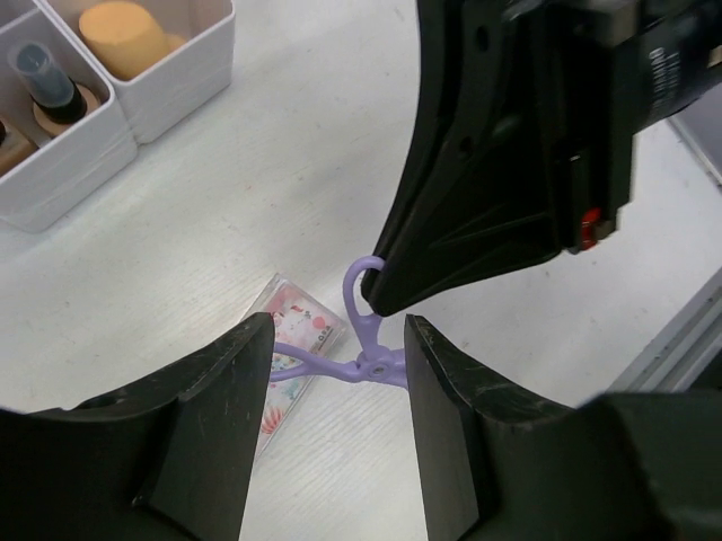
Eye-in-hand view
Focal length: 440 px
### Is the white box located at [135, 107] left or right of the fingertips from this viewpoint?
left

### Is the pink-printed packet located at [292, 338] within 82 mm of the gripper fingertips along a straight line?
no

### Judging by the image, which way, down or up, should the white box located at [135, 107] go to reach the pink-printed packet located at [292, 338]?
down

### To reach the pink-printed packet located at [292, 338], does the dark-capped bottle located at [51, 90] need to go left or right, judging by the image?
right

